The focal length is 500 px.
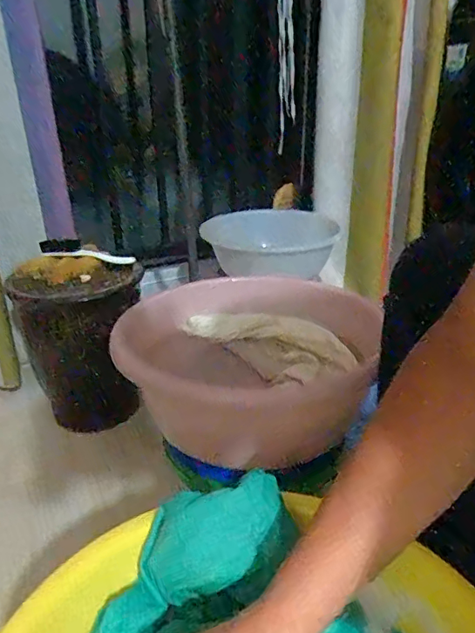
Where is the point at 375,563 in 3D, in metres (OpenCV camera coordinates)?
(0.085, 0.153, 0.312)

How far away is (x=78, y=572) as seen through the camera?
38.3 cm

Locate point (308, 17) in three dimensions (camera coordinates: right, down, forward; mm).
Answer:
(189, -789, 1322)

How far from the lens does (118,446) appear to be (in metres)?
0.943

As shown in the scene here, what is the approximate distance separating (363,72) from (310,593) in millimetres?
1225

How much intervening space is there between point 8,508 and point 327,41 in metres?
1.237

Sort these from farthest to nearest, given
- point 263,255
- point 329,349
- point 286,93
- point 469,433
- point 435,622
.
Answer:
point 286,93
point 263,255
point 329,349
point 435,622
point 469,433

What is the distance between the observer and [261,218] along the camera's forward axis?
1.349 m

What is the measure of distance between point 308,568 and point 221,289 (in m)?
0.542

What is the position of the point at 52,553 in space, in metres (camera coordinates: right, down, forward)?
(-0.289, 0.370, 0.785)

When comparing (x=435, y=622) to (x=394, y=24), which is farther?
(x=394, y=24)

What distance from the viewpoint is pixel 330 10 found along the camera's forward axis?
45.50 inches

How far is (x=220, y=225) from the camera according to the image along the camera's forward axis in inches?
51.31

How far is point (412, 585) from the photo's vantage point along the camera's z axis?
15.25 inches

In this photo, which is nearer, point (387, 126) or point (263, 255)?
point (263, 255)

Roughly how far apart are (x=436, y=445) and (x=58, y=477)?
751mm

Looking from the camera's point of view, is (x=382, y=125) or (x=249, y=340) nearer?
(x=249, y=340)

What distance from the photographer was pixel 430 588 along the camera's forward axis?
386mm

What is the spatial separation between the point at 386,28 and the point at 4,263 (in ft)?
3.616

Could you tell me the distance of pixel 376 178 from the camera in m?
1.337

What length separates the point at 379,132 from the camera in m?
1.273

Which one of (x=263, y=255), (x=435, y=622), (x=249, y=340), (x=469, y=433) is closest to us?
(x=469, y=433)

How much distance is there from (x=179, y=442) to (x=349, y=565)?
1.129ft
